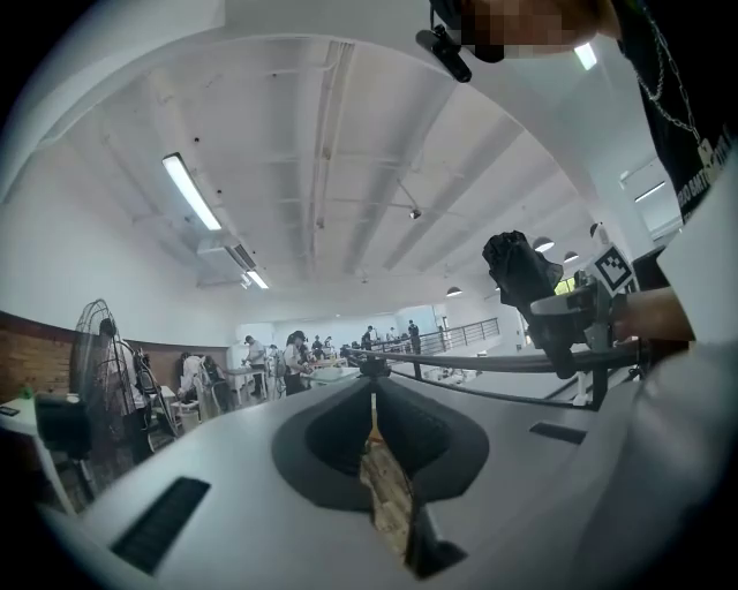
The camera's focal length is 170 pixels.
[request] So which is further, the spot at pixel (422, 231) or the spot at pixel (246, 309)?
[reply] spot at pixel (246, 309)
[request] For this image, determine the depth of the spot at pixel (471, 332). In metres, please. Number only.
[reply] 6.55
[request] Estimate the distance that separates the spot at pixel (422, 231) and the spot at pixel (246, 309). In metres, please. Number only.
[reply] 5.47
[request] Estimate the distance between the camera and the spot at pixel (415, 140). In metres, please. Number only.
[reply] 1.72
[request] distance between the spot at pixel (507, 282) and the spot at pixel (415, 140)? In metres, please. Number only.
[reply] 2.43
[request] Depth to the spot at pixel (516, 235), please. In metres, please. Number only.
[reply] 0.25
